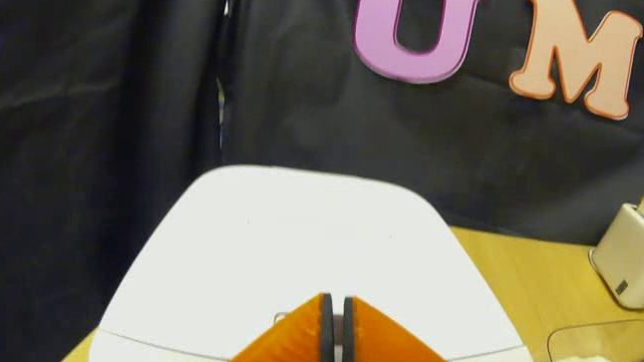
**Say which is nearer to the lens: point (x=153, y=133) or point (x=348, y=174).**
Point (x=153, y=133).

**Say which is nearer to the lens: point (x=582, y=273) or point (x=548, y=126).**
Point (x=582, y=273).

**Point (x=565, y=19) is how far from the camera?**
472mm.

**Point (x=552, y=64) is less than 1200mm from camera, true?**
Yes.

